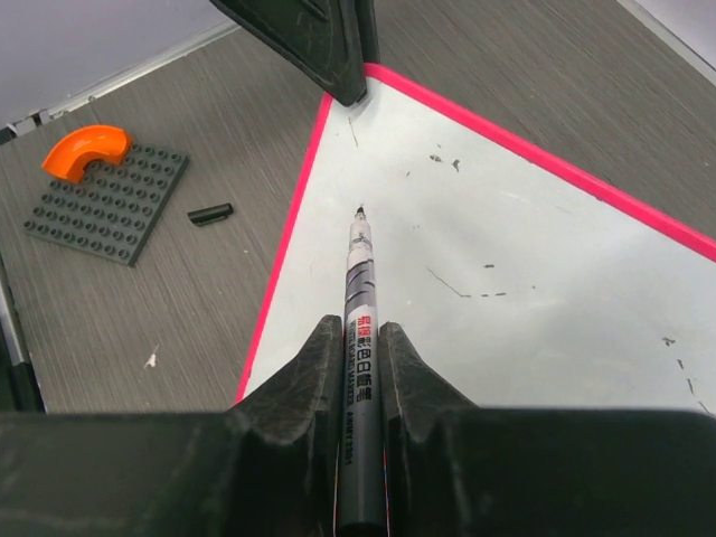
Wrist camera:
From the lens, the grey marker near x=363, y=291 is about 6.0 inches away.
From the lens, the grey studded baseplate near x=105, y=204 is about 19.2 inches away.
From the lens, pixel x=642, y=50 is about 19.6 inches away.
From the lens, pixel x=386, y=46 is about 21.2 inches away.
